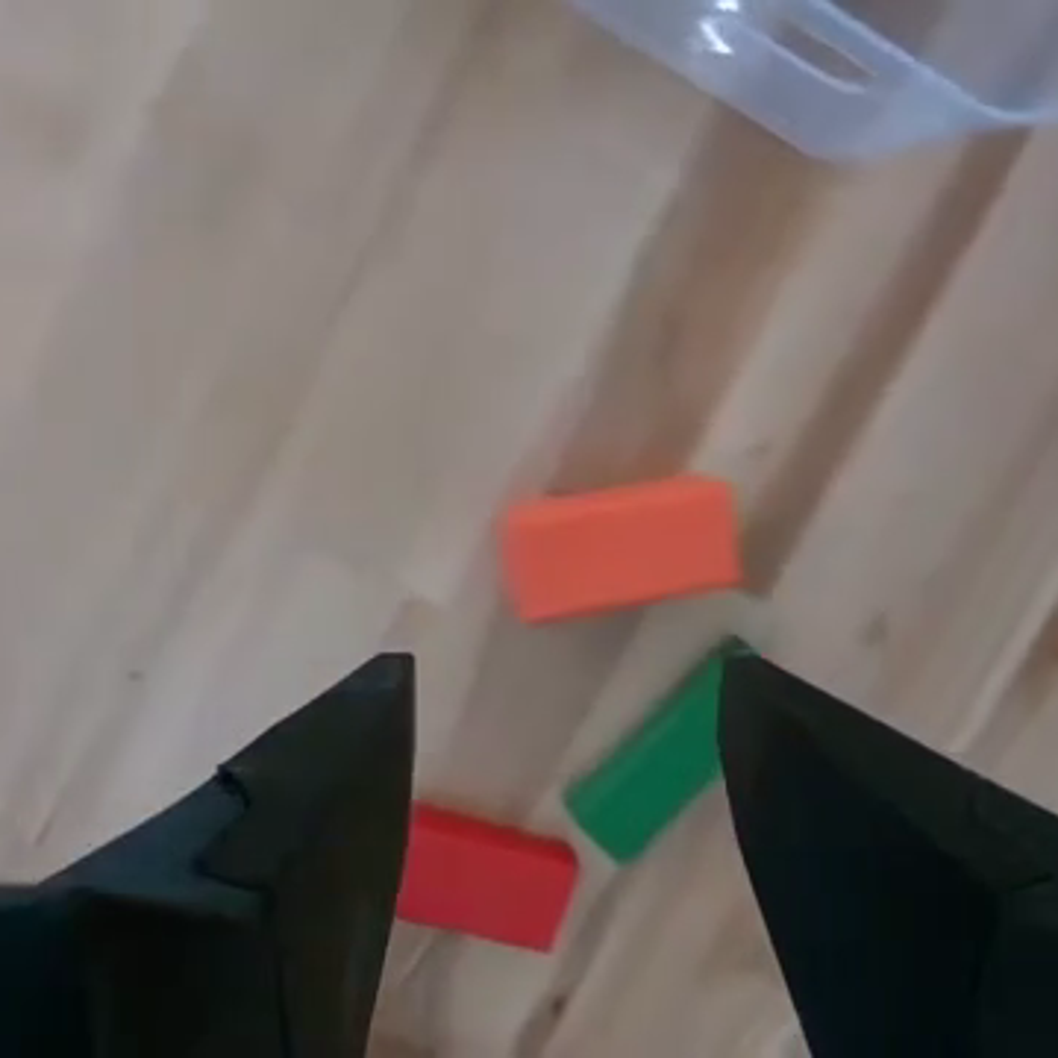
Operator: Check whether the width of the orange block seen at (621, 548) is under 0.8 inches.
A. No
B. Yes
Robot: A.
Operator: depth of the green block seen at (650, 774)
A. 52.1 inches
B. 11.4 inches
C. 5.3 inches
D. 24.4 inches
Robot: B.
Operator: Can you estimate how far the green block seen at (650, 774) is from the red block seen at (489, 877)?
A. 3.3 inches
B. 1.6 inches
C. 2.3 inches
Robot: C.
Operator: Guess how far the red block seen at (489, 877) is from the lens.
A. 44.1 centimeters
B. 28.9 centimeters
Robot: B.
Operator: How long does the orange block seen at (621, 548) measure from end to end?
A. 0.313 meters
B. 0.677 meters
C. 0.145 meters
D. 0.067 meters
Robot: D.
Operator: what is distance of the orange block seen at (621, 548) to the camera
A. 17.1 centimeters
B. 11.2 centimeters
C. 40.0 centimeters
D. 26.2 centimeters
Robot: D.
